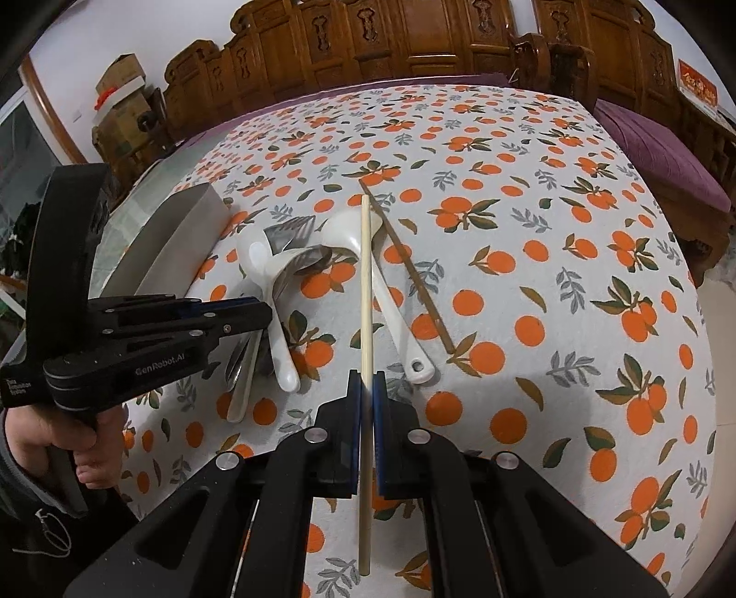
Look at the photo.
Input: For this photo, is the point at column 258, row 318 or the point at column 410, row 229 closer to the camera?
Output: the point at column 258, row 318
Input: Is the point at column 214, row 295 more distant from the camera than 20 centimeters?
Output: yep
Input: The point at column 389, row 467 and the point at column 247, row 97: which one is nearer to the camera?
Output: the point at column 389, row 467
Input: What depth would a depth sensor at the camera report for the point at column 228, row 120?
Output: 125 centimeters
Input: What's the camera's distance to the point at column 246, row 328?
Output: 17 centimeters
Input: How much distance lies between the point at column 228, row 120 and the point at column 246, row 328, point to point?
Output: 173 centimeters
